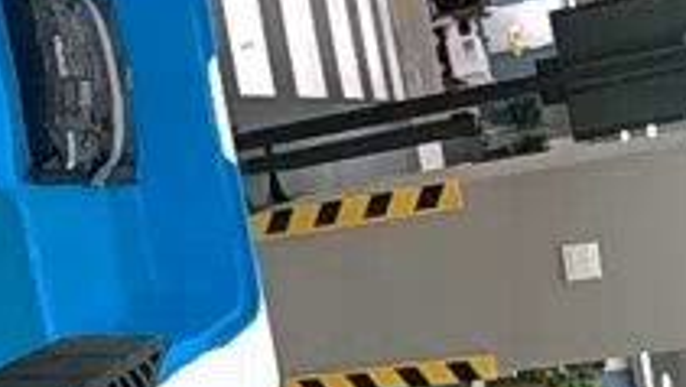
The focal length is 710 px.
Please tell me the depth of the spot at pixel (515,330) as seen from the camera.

2.48 m

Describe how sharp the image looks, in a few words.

Blurry and low in detail.

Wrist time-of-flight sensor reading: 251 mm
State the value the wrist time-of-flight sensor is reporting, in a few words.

251 mm

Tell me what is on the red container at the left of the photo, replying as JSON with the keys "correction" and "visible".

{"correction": "The container at the left is blue, not red.", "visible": "a dark patch with grey markings"}

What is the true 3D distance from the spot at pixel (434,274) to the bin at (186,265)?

2.05 m

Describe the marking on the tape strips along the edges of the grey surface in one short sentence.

The strips have alternating yellow and black diagonal stripes.

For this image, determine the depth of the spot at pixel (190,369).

0.61 m

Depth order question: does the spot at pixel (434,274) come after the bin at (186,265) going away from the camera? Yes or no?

yes

